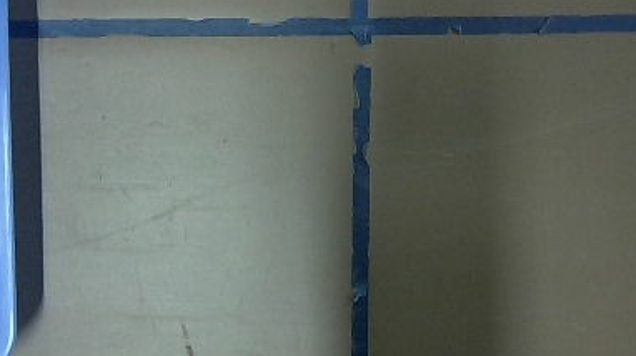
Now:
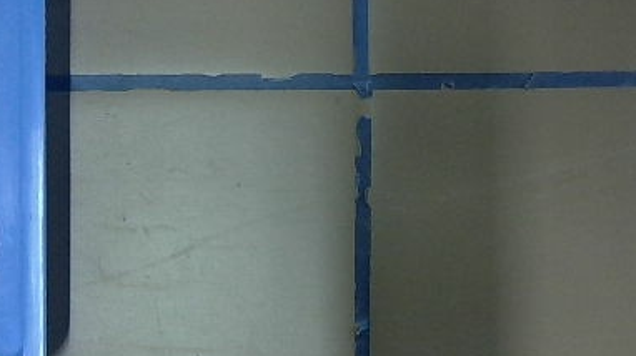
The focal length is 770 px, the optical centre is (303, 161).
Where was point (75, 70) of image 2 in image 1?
[43, 15]
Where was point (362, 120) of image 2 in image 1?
[360, 69]
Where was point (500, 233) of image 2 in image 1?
[510, 193]
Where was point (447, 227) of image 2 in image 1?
[452, 185]
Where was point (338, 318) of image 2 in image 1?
[334, 284]
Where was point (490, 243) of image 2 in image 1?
[499, 203]
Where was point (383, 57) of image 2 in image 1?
[384, 0]
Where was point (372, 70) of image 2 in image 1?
[371, 14]
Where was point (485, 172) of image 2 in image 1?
[494, 126]
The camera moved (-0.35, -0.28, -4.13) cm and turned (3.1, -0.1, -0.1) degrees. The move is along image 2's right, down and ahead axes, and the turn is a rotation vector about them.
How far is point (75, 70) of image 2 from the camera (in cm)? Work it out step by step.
In image 1: (43, 15)
Lens distortion: small
With the camera's turn undone = (43, 15) rotated by (-3.1, 0.1, 0.1) degrees = (47, 57)
Disparity in x = 47 - 75 = -28 px
Pixels from centre = 47 - 303 = -256 px
Depth = (focal length * move right - pixels from centre * move ahead) / disparity = (770 * (-0.35) - (-256) * (-4.13)) / (-28) = (-269.5 - 1057.28) / (-28) = -1326.78 / (-28) = 47.4 cm
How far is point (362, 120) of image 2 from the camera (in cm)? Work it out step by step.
In image 1: (360, 69)
Lens distortion: small
With the camera's turn undone = (360, 69) rotated by (-3.1, 0.1, 0.1) degrees = (361, 111)
Disparity in y = 111 - 120 = -9 px, too small to triangulate
Depth: about 48.2 cm
